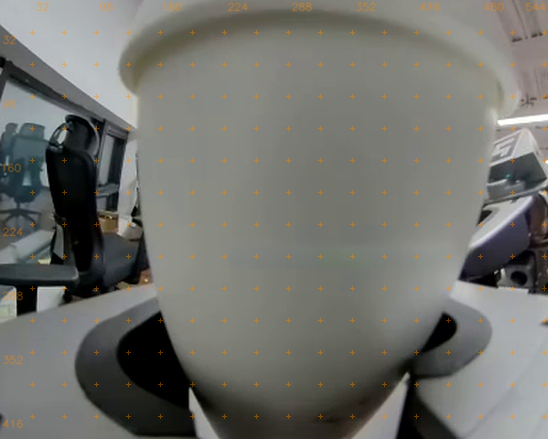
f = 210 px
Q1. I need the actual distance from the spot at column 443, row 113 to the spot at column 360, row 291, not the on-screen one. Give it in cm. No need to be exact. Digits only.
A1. 7

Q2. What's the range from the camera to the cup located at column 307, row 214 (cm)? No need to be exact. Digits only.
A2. 6

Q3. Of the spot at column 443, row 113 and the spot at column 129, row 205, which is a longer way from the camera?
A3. spot at column 129, row 205

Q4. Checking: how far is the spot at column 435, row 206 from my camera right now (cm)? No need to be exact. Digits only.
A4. 6

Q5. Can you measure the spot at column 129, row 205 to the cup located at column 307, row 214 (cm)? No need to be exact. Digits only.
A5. 347

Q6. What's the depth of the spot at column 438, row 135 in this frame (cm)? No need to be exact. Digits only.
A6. 5

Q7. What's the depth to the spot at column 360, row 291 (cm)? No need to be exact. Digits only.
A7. 7

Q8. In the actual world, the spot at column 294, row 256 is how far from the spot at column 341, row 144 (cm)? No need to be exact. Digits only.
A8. 4

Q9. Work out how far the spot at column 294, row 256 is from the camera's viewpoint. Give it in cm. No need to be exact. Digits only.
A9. 7

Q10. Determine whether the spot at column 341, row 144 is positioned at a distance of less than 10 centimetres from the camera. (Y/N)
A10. Y

